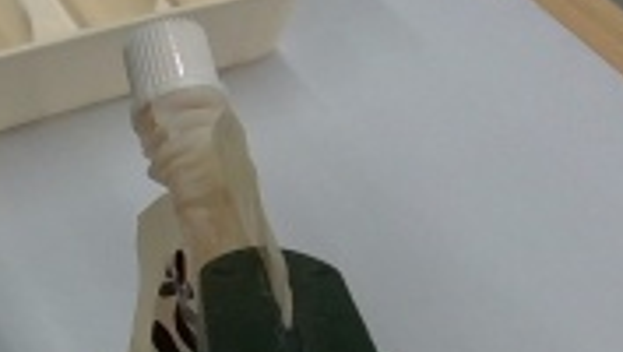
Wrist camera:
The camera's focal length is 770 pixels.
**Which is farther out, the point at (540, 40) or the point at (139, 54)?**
the point at (540, 40)

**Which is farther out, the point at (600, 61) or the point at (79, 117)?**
the point at (600, 61)

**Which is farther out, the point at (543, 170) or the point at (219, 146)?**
the point at (543, 170)

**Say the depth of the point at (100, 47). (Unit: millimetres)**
~303 millimetres

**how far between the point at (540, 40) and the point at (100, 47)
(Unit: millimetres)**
~253 millimetres

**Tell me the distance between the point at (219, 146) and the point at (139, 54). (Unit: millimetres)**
~23 millimetres

